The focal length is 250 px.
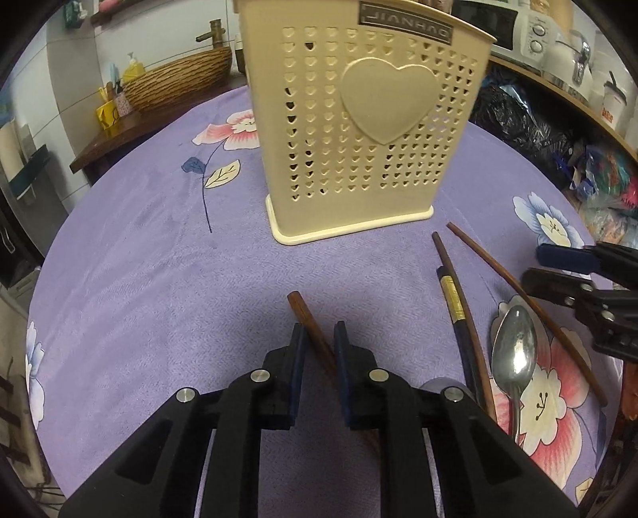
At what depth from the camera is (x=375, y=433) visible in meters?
0.10

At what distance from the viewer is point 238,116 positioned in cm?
32.5

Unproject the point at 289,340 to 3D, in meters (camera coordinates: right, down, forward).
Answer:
(-0.016, 0.039, 0.126)

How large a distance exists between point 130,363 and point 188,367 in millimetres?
45

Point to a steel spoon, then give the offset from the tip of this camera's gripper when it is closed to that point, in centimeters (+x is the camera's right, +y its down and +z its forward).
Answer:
(512, 358), offset (11.3, 1.9, -2.8)

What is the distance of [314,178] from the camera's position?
0.427ft

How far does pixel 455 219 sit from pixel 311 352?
6.34 inches

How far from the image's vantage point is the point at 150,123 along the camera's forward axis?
460mm

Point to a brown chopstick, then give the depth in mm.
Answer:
(305, 314), 134 mm

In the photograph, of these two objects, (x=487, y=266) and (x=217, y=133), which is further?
(x=217, y=133)

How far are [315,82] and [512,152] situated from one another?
429 millimetres

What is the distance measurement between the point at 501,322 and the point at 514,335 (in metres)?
0.01

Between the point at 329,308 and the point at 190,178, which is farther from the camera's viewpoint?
the point at 190,178

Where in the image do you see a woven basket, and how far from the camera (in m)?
(179, 80), 0.430 m

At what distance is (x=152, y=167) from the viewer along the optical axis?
0.24 metres

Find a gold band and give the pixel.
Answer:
[453,295]

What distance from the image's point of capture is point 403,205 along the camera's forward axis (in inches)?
6.61

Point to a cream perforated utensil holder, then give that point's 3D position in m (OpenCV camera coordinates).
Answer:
(359,132), at (0.020, -0.069, 0.110)

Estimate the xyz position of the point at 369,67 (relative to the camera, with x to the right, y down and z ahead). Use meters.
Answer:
(0.022, -0.088, 0.080)

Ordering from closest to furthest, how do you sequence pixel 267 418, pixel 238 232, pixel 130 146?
pixel 267 418, pixel 238 232, pixel 130 146

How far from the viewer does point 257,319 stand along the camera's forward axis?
133 millimetres

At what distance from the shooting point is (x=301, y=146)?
0.11m
